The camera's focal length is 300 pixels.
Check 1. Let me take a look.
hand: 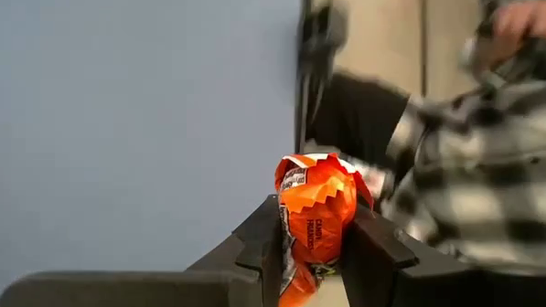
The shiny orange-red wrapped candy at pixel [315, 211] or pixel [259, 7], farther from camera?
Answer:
That would be pixel [259, 7].
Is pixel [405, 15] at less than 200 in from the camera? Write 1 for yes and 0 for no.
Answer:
1
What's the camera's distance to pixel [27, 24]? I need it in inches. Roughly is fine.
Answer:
8 in or so.
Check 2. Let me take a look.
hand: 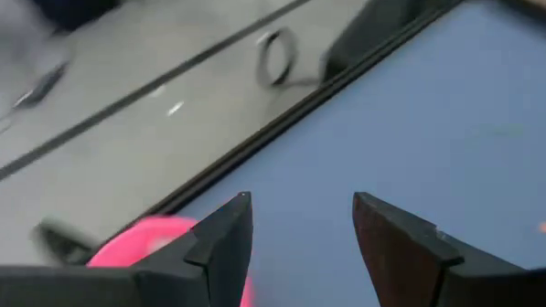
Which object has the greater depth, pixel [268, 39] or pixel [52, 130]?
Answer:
Pixel [268, 39] is the more distant one.
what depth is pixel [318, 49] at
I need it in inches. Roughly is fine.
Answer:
Around 73 in.
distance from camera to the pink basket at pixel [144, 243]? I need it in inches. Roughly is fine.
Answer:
Close to 11 in.
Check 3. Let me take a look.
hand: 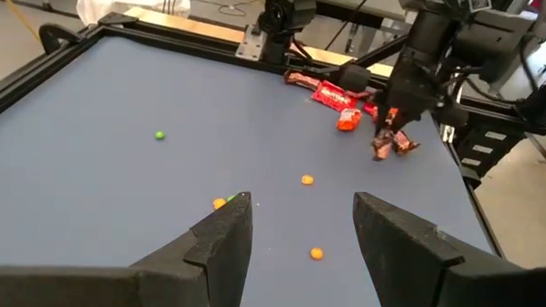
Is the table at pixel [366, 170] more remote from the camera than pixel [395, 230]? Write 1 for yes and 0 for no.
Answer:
1
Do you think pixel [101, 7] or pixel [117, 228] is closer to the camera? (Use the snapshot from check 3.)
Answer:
That's pixel [117, 228].
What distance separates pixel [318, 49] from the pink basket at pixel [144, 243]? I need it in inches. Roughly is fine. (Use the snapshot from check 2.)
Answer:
Roughly 70 in.
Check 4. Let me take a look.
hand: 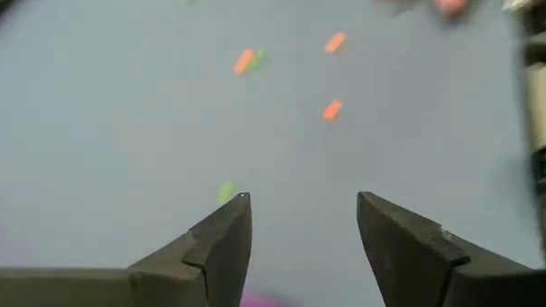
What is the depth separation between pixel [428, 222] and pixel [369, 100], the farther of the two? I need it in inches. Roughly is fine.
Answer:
12 in.
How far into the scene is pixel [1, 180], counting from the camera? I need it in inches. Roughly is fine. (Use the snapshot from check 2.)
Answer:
Around 57 in.
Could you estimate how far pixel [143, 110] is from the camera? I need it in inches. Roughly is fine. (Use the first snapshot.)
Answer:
I'd estimate 9 in.
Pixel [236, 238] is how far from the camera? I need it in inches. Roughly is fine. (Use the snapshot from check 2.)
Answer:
Approximately 3 in.
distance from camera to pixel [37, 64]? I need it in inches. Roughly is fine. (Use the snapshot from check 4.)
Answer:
It's 15 in away.
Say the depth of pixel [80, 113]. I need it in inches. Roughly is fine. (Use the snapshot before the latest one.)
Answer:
About 18 in.
